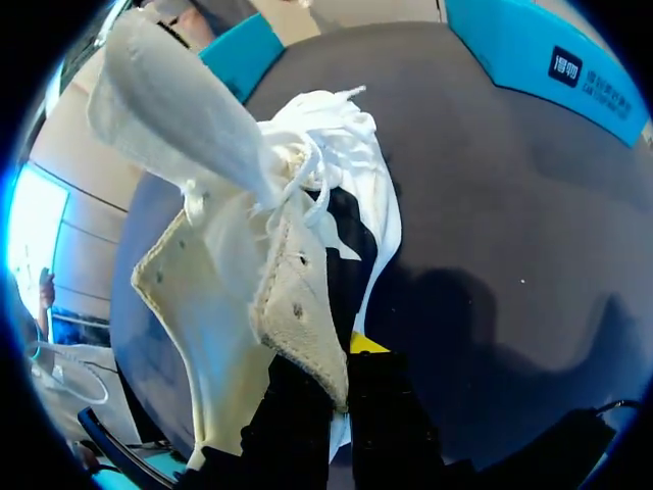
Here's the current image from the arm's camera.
Estimate, in the real 3D scene, the distance from pixel (x=422, y=293) to pixel (x=388, y=345). Report lengths in millimetres.
44
Say how far pixel (x=443, y=282) is from pixel (x=489, y=146). Report lengths in millimetres.
137
How far does pixel (x=470, y=391) lie from the point of view of this shot? Report lengths in millimetres.
110
what depth is pixel (x=388, y=345) at
Report lengths in millimetres.
140
